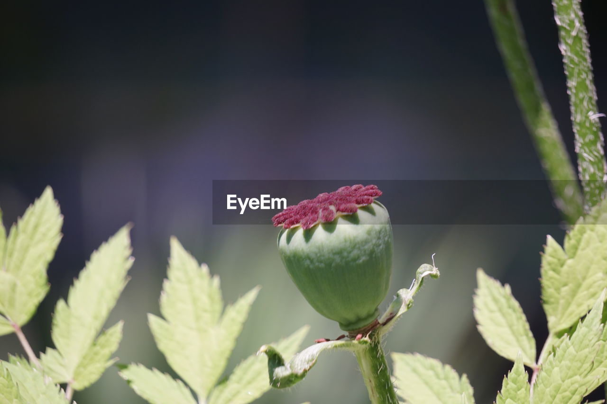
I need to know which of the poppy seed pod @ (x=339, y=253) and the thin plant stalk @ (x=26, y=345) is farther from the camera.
thin plant stalk
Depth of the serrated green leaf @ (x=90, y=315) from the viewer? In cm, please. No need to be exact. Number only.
20
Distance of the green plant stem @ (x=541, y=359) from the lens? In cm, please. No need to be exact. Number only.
19
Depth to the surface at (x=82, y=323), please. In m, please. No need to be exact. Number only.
0.20
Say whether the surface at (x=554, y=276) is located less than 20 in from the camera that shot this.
yep
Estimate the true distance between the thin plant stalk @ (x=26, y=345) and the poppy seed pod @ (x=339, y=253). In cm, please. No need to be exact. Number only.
8
